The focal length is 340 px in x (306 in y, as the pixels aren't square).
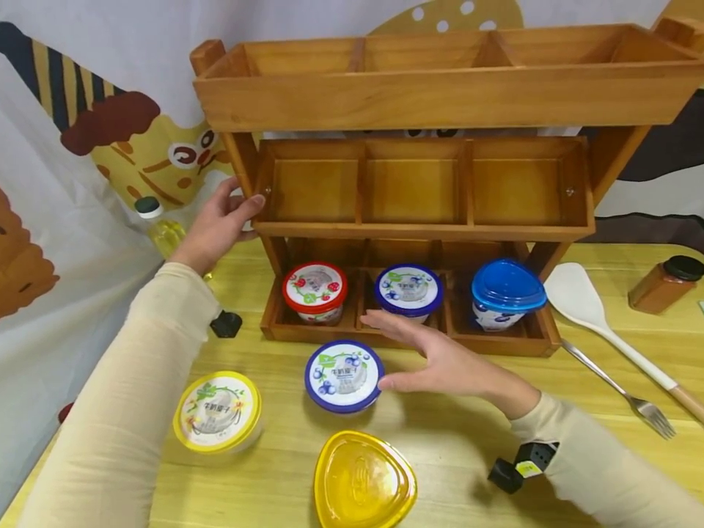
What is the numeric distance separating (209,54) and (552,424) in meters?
0.48

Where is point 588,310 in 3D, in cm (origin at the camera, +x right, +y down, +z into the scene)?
(37.1, 8.0, 55.1)

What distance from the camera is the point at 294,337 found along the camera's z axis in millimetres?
522

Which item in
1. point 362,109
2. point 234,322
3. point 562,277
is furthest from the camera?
point 562,277

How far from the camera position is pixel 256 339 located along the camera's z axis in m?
0.55

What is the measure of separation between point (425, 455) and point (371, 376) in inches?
5.00

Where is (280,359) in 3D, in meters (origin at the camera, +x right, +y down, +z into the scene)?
(-0.110, 0.163, 0.526)

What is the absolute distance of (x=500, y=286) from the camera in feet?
1.54

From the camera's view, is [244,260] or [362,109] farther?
[244,260]

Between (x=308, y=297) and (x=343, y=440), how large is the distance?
217 millimetres

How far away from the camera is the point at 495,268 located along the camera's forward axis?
0.48 metres

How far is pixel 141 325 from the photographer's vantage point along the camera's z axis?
0.30 m

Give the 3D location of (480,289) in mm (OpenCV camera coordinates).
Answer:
(174, 38, 473)

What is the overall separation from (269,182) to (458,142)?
250 millimetres

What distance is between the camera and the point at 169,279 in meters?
0.33

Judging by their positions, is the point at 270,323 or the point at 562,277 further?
the point at 562,277

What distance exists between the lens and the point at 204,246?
371 millimetres

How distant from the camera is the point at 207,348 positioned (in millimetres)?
541

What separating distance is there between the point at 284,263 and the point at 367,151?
0.819ft

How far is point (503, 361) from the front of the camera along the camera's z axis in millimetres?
510

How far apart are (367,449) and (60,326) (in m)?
0.45

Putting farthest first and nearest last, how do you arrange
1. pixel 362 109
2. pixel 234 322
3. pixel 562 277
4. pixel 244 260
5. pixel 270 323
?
pixel 244 260
pixel 562 277
pixel 270 323
pixel 234 322
pixel 362 109

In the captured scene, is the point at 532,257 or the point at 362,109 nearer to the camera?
the point at 362,109
